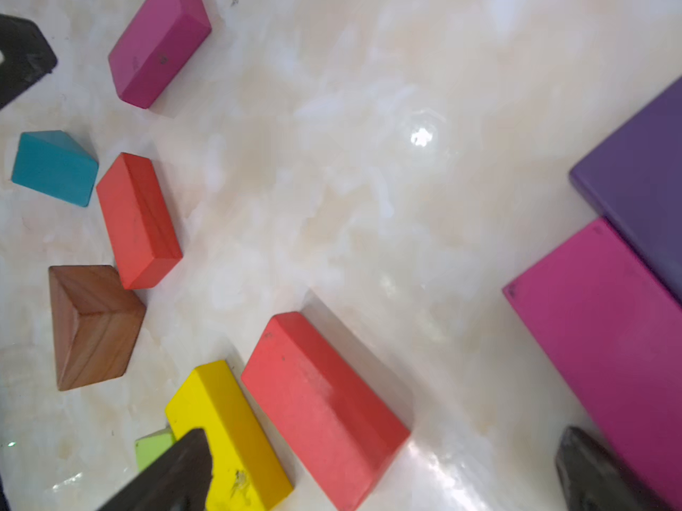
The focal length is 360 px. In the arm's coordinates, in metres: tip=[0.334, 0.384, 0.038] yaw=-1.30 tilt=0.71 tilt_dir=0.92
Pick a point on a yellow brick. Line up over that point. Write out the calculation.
Yellow brick: at (231, 441)
Where the gripper would land: (420, 422)
Offset right in the image ~ -0.072 m
Offset up in the image ~ -0.014 m
Image right, in the arm's axes = (cos(yaw), sin(yaw)) = (cos(-1.30), sin(-1.30)) = (0.267, -0.964)
Image up, in the arm's axes = (-sin(yaw), cos(yaw)) = (0.964, 0.267)
Move = offset right * image right + offset up * image up = -0.072 * (0.267, -0.964) + (-0.014) * (0.964, 0.267) = (-0.033, 0.066) m
Goal = tip + move = (0.334, 0.384) + (-0.033, 0.066) = (0.301, 0.450) m
Distance to move = sqrt((-0.033)**2 + 0.066**2) = 0.074 m
Lined up before the move (within 0.02 m)? 0.074 >= 0.02, so no
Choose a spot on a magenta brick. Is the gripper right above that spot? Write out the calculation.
Magenta brick: at (658, 371)
Where the gripper would land: (420, 422)
Offset right in the image ~ 0.061 m
Offset up in the image ~ 0.027 m
Image right, in the arm's axes = (cos(yaw), sin(yaw)) = (cos(-1.30), sin(-1.30)) = (0.267, -0.964)
Image up, in the arm's axes = (-sin(yaw), cos(yaw)) = (0.964, 0.267)
Move = offset right * image right + offset up * image up = 0.061 * (0.267, -0.964) + 0.027 * (0.964, 0.267) = (0.042, -0.052) m
Goal = tip + move = (0.334, 0.384) + (0.042, -0.052) = (0.376, 0.332) m
Distance to move = sqrt(0.042**2 + (-0.052)**2) = 0.067 m
Lined up (within 0.02 m)? 0.067 >= 0.02, so no
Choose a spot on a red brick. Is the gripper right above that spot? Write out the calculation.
Red brick: at (325, 408)
Where the gripper would land: (420, 422)
Offset right in the image ~ -0.027 m
Offset up in the image ~ 0.005 m
Image right, in the arm's axes = (cos(yaw), sin(yaw)) = (cos(-1.30), sin(-1.30)) = (0.267, -0.964)
Image up, in the arm's axes = (-sin(yaw), cos(yaw)) = (0.964, 0.267)
Move = offset right * image right + offset up * image up = -0.027 * (0.267, -0.964) + 0.005 * (0.964, 0.267) = (-0.002, 0.027) m
Goal = tip + move = (0.334, 0.384) + (-0.002, 0.027) = (0.332, 0.411) m
Distance to move = sqrt((-0.002)**2 + 0.027**2) = 0.027 m
Lined up (within 0.02 m)? 0.027 >= 0.02, so no
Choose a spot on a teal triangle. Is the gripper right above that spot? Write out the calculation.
Teal triangle: at (53, 167)
Where the gripper would land: (420, 422)
Offset right in the image ~ -0.228 m
Offset up in the image ~ 0.105 m
Image right, in the arm's axes = (cos(yaw), sin(yaw)) = (cos(-1.30), sin(-1.30)) = (0.267, -0.964)
Image up, in the arm's axes = (-sin(yaw), cos(yaw)) = (0.964, 0.267)
Move = offset right * image right + offset up * image up = -0.228 * (0.267, -0.964) + 0.105 * (0.964, 0.267) = (0.040, 0.248) m
Goal = tip + move = (0.334, 0.384) + (0.040, 0.248) = (0.374, 0.632) m
Distance to move = sqrt(0.040**2 + 0.248**2) = 0.251 m
Lined up (within 0.02 m)? 0.251 >= 0.02, so no
